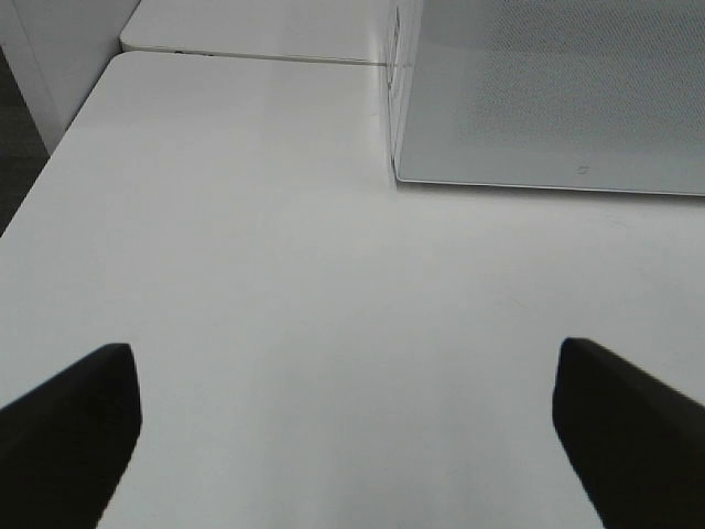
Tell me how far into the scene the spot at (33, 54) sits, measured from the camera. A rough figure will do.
Depth: 20 inches.
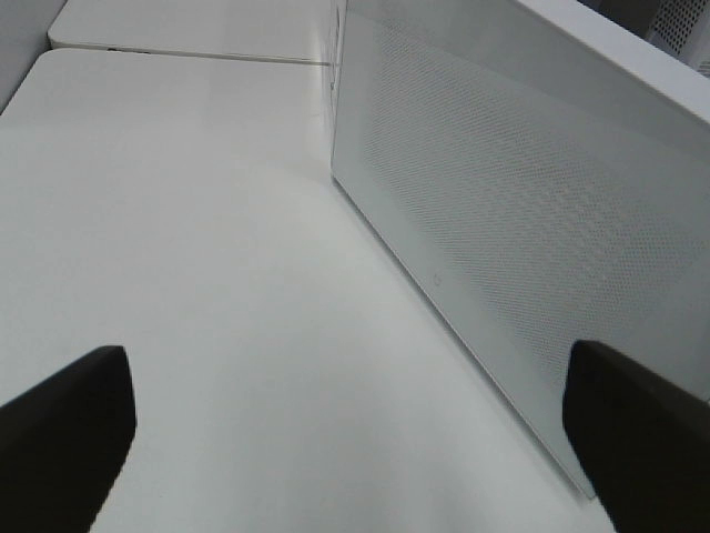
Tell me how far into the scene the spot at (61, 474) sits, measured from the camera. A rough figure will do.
Depth: 4 inches.
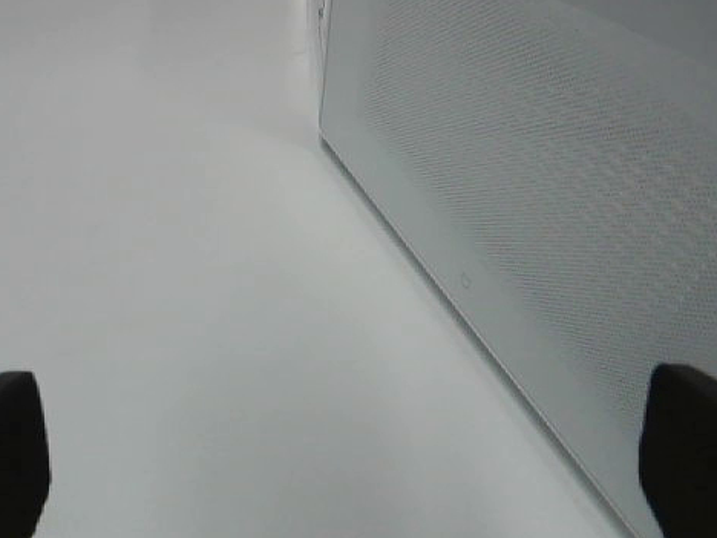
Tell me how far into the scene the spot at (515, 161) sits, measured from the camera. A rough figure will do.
Depth: 14 inches.
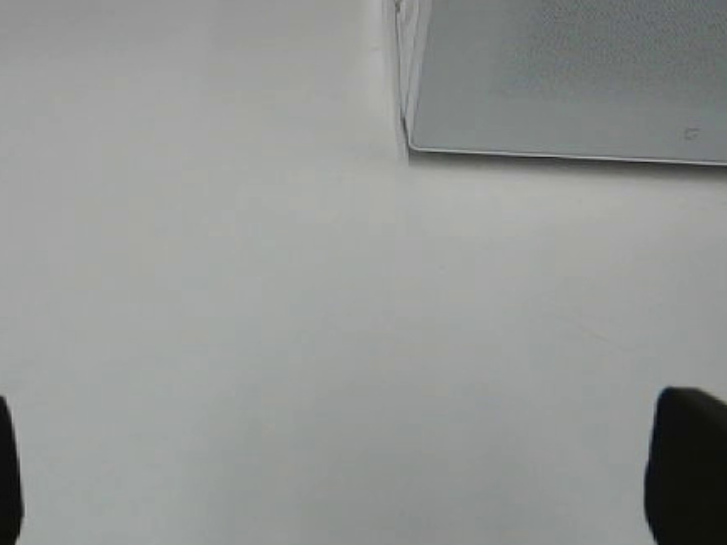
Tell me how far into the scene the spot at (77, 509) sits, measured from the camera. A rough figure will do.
Depth: 14 inches.
